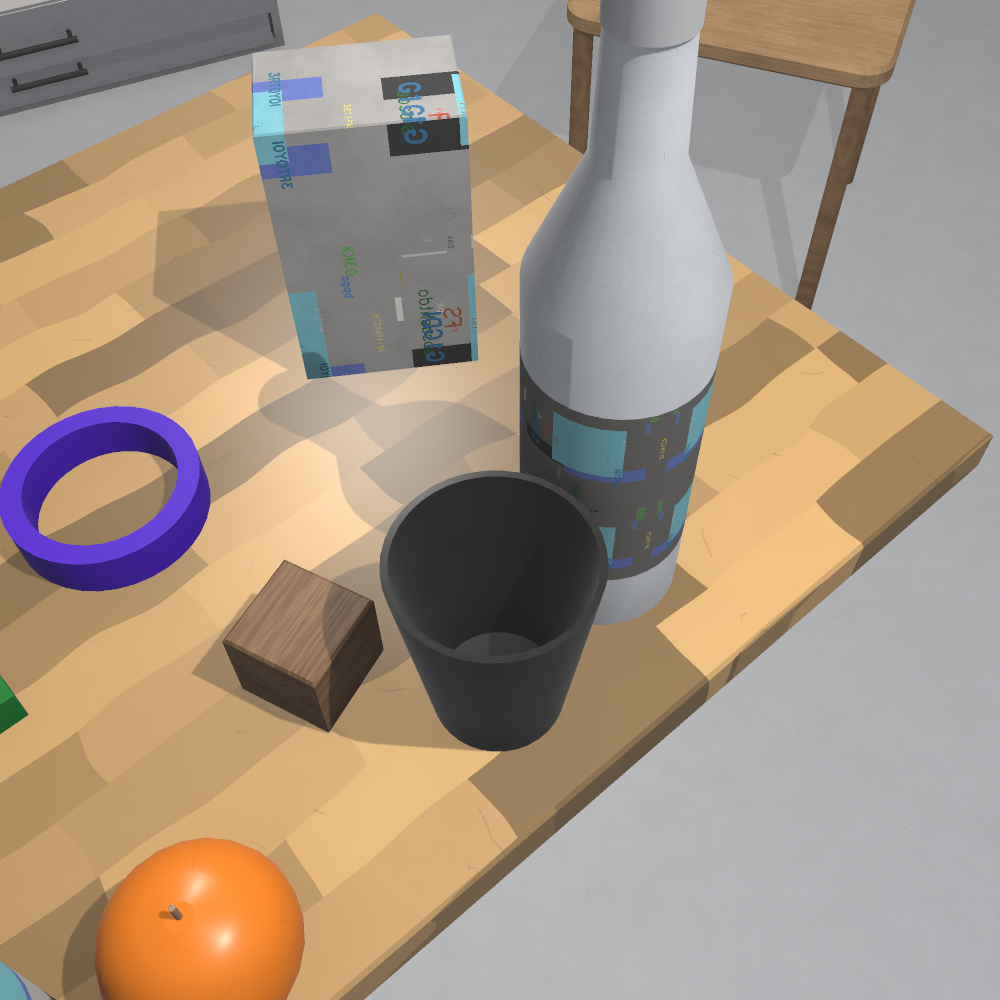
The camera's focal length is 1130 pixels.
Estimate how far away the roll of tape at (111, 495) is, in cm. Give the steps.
Physical size ≈ 9.5 cm
Opposite edges: (15, 544), (197, 453)
Size in the image = √((197 − 15)² + (544 − 453)²) = 203 px
Distance = focal length × physical size / size in the image = 1130 × 9.5 / 203 = 52.9 cm
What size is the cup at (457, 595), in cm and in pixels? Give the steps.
Physical size ≈ 8.2 cm
Opposite edges: (380, 567), (585, 641)
Size in the image = √((585 − 380)² + (641 − 567)²) = 218 px
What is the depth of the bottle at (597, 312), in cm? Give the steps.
Physical size ≈ 7.2 cm
Opposite edges: (520, 312), (727, 312)
Size in the image = 727 − 520 = 207 px
Distance = focal length × physical size / size in the image = 1130 × 7.2 / 207 = 39.3 cm
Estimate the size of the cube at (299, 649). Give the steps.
Physical size ≈ 6.3 cm
Opposite edges: (267, 700), (341, 586)
Size in the image = √((341 − 267)² + (700 − 586)²) = 136 px
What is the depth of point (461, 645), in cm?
52.2
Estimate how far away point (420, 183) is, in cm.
52.9
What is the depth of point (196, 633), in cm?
53.3
